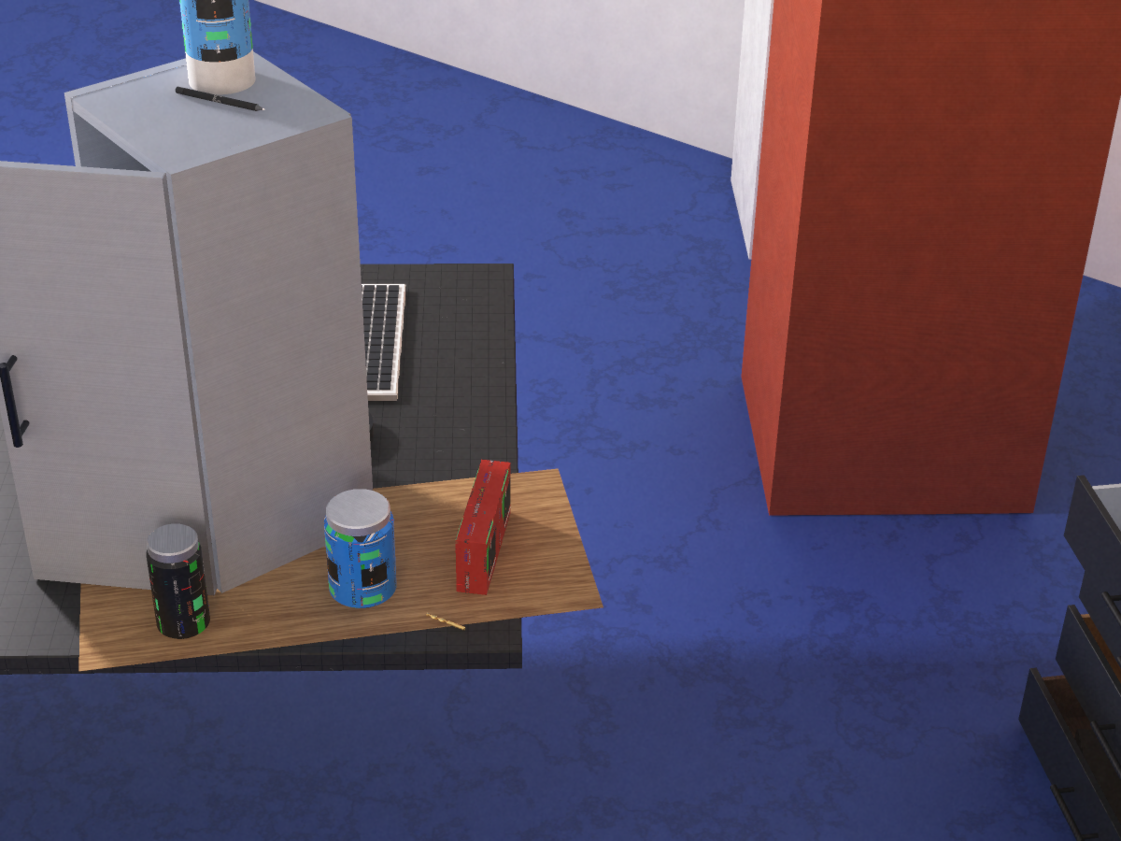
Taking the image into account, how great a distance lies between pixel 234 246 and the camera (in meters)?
2.017

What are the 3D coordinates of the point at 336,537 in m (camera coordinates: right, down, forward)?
(-0.266, 0.139, 2.174)

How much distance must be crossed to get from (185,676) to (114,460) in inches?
43.84

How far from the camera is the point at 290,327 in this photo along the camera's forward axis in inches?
83.61

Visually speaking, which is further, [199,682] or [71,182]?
[199,682]

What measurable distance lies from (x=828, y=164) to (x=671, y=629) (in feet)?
2.850

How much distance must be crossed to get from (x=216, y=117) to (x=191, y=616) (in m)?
0.586

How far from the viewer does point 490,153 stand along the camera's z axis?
4.791 metres

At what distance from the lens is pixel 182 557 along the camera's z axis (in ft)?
6.937

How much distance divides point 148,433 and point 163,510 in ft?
0.372

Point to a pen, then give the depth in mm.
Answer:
[219,99], 2055 mm

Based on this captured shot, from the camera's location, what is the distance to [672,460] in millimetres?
3707

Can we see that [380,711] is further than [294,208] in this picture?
Yes

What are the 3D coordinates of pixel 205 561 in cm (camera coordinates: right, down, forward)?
(-43.1, 17.0, 221.6)

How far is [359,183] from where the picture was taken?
4.647 m

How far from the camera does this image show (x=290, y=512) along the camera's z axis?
2.265m

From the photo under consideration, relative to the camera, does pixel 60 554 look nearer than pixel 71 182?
No

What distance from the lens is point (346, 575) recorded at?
220.1cm

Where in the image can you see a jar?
(177, 581)
